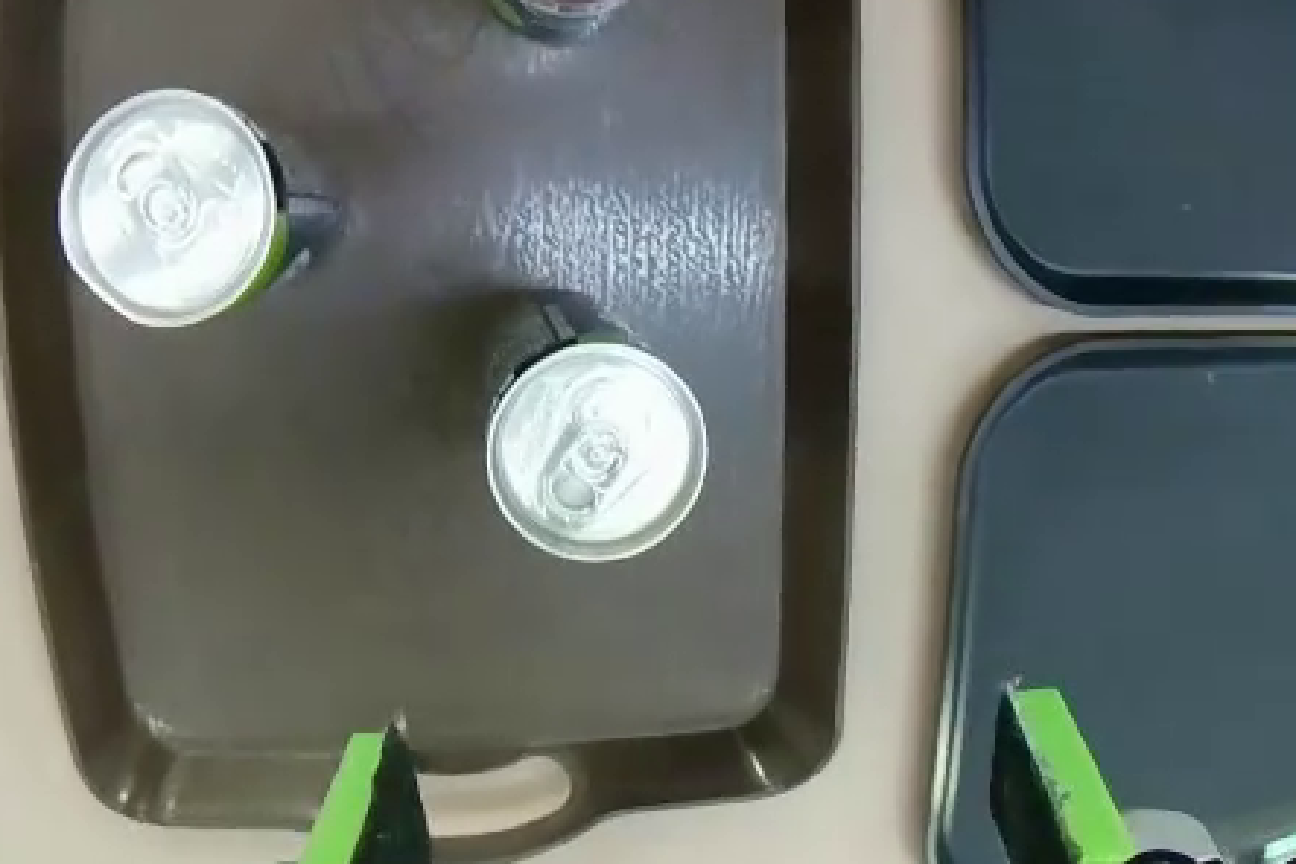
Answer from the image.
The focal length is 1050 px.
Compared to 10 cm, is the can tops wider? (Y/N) N.
